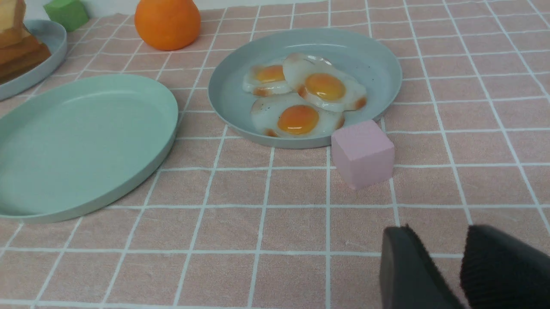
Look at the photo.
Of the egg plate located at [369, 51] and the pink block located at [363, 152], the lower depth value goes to the pink block.
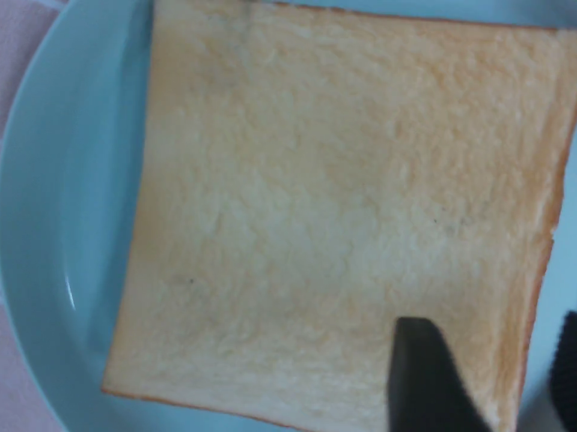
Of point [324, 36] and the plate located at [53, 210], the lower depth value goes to point [324, 36].
